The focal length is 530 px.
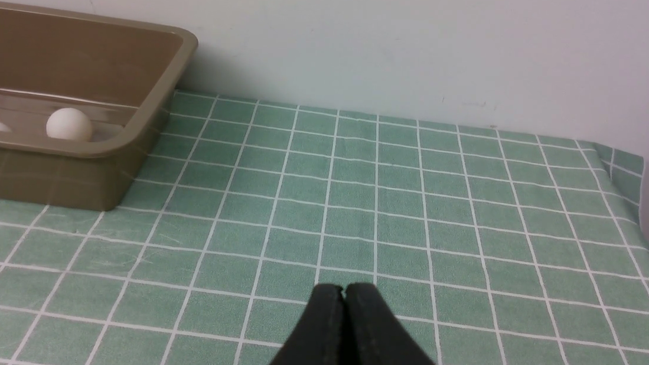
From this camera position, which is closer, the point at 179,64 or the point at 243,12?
the point at 179,64

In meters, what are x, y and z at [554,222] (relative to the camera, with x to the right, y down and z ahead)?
(0.229, 0.040, 0.534)

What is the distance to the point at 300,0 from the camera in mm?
577

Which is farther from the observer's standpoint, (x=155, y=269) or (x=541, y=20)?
(x=541, y=20)

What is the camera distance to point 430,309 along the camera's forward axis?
0.431 m

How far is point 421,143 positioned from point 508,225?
146 mm

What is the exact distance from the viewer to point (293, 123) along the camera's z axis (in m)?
0.623

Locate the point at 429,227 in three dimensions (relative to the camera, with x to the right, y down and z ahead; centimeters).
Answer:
(9.9, 4.2, 50.7)

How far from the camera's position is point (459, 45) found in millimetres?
596

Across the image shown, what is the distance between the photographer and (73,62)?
0.583 meters

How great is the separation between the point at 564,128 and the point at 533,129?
0.036 metres

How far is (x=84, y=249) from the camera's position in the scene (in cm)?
44.1

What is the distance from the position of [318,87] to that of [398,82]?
0.311 feet

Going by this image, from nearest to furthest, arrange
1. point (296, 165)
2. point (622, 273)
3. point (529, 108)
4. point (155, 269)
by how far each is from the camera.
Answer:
point (155, 269) → point (622, 273) → point (296, 165) → point (529, 108)

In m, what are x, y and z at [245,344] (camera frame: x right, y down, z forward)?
(-0.057, 0.117, 0.388)

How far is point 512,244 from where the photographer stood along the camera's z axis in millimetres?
502

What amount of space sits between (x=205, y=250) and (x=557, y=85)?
0.438 meters

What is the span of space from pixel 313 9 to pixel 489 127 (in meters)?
0.259

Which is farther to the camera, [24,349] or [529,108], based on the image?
[529,108]

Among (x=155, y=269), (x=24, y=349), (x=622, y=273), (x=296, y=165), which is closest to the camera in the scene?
(x=24, y=349)

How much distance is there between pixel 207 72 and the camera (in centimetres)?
64.0

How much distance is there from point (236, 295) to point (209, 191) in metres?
0.130

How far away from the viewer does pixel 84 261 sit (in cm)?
43.2
